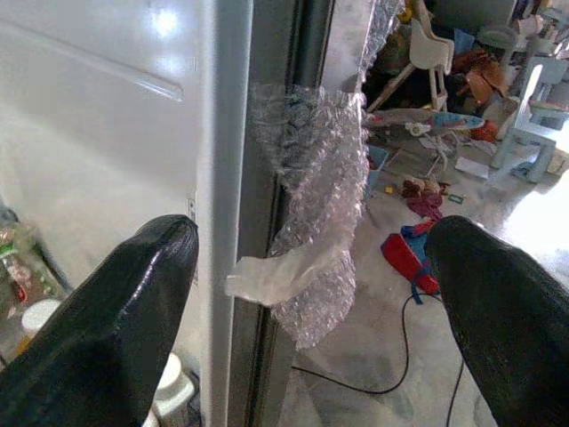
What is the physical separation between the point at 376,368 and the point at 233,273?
33.29 inches

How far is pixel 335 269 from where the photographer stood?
23.9cm

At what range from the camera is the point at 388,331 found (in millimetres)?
1070

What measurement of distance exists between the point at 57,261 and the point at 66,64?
1.165 feet

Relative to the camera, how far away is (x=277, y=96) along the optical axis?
184 mm

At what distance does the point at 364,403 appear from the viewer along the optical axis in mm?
881

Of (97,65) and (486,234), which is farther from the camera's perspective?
(97,65)

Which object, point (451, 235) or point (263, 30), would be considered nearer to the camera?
point (451, 235)

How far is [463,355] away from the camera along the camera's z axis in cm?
8.4

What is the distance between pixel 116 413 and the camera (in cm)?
6.2

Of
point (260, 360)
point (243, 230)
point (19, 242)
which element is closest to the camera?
point (243, 230)

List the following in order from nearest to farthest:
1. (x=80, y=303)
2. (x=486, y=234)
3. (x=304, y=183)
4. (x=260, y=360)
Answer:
(x=80, y=303) → (x=486, y=234) → (x=304, y=183) → (x=260, y=360)

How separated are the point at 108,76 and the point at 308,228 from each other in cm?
20.0

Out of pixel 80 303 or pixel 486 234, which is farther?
pixel 486 234

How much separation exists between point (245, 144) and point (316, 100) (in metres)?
0.049

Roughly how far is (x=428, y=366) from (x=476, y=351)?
105.7 centimetres

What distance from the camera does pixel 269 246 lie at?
9.45 inches

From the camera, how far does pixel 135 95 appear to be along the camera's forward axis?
0.882ft

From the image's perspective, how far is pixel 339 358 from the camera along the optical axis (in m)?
0.973

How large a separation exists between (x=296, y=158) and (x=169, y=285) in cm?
13.0

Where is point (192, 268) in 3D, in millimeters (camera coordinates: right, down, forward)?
(-24, 16, 97)

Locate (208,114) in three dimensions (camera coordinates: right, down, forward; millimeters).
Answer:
(-42, -53, 202)

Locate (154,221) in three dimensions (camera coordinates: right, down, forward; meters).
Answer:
(-0.033, 0.003, 0.093)
